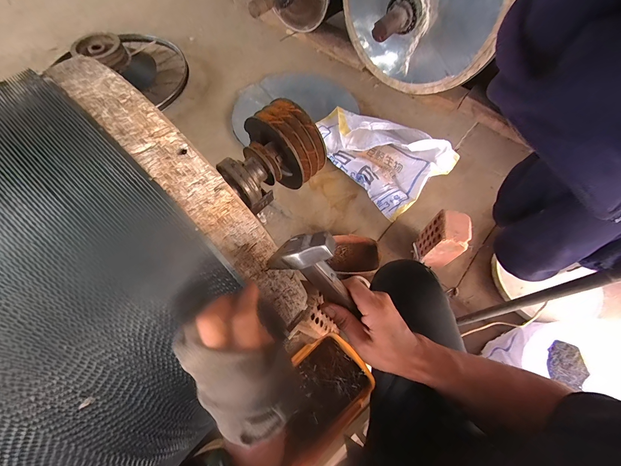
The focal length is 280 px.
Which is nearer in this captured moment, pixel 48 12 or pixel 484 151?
pixel 484 151

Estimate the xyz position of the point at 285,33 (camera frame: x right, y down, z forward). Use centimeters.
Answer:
(-12.0, -97.2, 135.9)

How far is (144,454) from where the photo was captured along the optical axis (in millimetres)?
325

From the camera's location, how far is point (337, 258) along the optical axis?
0.940 meters

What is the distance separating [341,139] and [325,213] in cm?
29.9

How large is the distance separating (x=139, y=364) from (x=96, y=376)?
0.036m

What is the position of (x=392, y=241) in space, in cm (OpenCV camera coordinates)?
(28.8, 2.8, 97.7)

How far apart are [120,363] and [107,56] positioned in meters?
1.302

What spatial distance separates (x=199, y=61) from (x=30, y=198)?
1.291 metres

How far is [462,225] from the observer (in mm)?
777

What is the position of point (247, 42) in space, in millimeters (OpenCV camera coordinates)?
(-309, -935, 1367)

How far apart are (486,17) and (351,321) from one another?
37.97 inches

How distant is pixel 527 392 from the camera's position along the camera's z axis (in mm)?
333

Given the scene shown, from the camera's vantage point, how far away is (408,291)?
48.6 centimetres

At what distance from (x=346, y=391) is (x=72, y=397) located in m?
0.362

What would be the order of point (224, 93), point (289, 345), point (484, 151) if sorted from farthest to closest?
point (224, 93), point (484, 151), point (289, 345)

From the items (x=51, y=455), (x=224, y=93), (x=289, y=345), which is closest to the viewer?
(x=51, y=455)

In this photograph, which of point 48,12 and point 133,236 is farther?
point 48,12

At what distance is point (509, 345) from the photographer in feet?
2.614

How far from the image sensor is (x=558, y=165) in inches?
11.11

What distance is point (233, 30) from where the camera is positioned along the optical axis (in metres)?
1.400

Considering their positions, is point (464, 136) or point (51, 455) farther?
point (464, 136)

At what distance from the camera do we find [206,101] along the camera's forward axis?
4.005 ft
